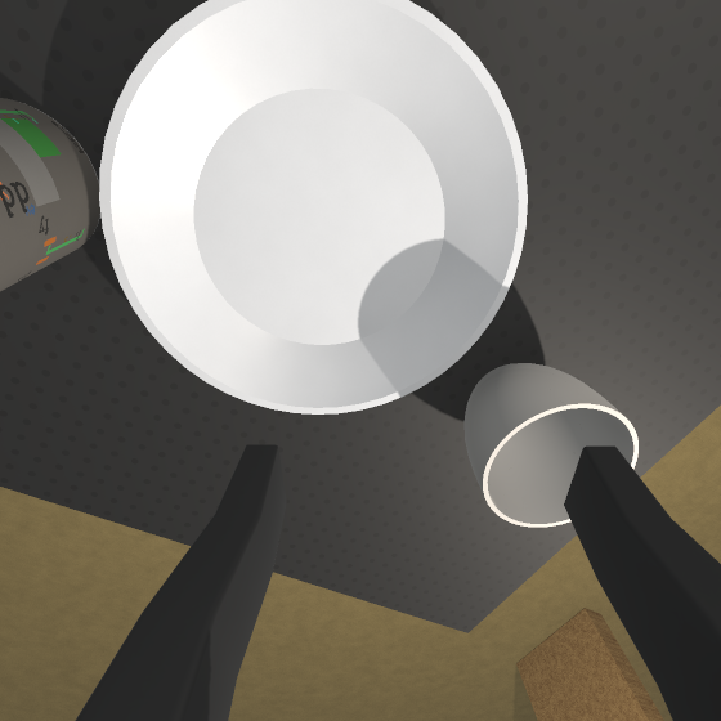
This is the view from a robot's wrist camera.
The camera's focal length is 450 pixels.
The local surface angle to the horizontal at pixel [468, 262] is 31°.
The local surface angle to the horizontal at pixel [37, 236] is 90°.
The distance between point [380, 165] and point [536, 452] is 216mm.
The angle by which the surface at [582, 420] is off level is 76°.
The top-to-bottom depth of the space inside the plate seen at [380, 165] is 20mm.
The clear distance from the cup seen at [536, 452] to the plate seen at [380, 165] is 27mm.
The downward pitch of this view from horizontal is 62°.
